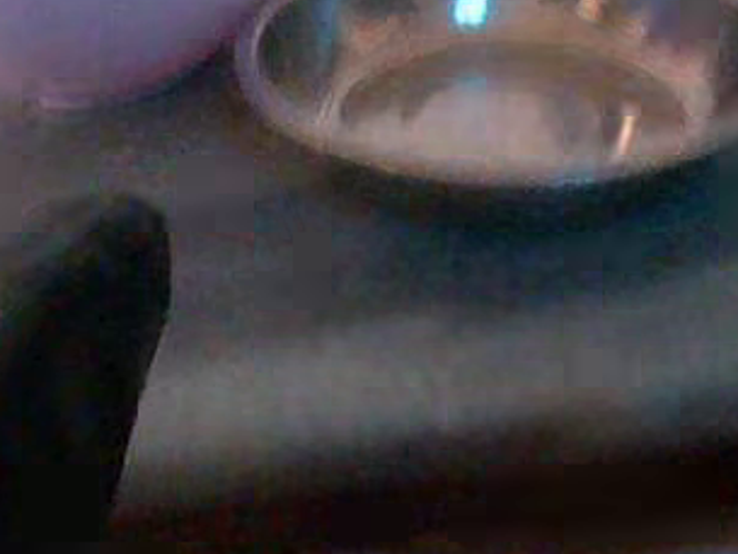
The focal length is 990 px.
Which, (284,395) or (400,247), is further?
(400,247)

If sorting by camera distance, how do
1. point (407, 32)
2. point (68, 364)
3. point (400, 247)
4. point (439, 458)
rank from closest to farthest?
point (68, 364), point (439, 458), point (400, 247), point (407, 32)

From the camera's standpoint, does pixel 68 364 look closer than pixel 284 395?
Yes

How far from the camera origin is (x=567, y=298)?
7.89 inches

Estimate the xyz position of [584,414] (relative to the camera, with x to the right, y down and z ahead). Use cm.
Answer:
(3.9, 2.5, 18.0)

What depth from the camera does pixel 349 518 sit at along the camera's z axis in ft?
0.60

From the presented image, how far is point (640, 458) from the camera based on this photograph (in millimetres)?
183

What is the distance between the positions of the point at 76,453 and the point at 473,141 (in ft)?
0.59

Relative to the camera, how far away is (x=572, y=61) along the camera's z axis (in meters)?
0.27

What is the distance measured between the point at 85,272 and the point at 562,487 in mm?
124

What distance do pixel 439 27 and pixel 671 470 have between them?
0.472 ft

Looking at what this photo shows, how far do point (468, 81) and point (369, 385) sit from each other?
10.9 cm

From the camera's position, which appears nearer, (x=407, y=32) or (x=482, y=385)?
(x=482, y=385)

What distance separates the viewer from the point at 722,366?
18.3 cm

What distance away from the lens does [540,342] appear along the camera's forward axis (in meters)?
0.19

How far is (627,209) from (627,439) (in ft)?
0.17

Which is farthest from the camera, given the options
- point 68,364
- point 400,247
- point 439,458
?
point 400,247

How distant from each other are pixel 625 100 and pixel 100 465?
0.20 meters

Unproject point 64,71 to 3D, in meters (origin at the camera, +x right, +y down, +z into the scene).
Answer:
(-0.076, -0.051, 0.247)

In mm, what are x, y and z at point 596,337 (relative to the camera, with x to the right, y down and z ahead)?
(44, 12, 191)

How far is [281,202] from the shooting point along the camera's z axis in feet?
0.77

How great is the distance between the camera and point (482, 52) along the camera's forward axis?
10.66 inches

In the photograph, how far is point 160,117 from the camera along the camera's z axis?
0.890 ft
